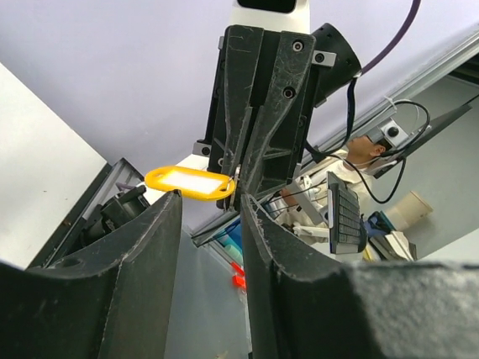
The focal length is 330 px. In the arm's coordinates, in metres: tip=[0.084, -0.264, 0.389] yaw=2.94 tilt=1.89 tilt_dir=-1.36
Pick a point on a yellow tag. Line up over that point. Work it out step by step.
Yellow tag: at (202, 186)
Going straight down, the gripper lands at: (209, 199)
Offset right in the image ≈ -0.005 m
Offset up in the image ≈ 0.005 m
Image right, in the arm's axes = (cos(yaw), sin(yaw)) = (cos(2.94), sin(2.94)) = (-0.980, 0.200)
Image up, in the arm's axes = (-sin(yaw), cos(yaw)) = (-0.200, -0.980)
Move = offset right · image right + offset up · image up = -0.005 · (-0.980, 0.200) + 0.005 · (-0.200, -0.980) = (0.004, -0.006) m
New position = tip + move = (0.084, -0.264) + (0.004, -0.006) = (0.088, -0.270) m
Distance to move = √(0.004² + (-0.006)²) = 0.007 m
Already lined up (within 0.02 m)? 0.007 < 0.02, so yes
